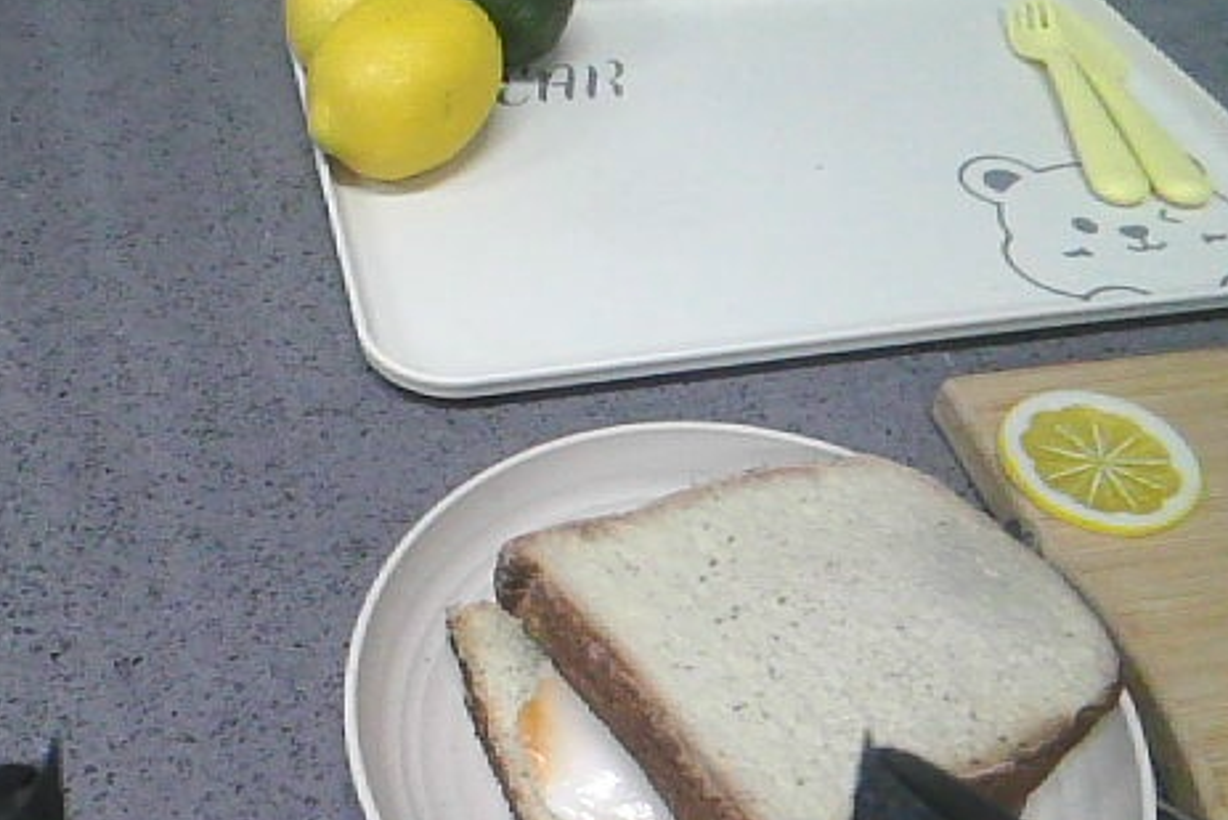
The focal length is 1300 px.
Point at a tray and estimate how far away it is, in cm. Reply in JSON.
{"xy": [783, 157], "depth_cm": 53.4}
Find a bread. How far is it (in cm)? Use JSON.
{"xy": [759, 622], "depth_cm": 31.4}
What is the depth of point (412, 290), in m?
0.472
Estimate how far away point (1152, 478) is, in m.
0.393
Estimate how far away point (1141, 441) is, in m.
0.402
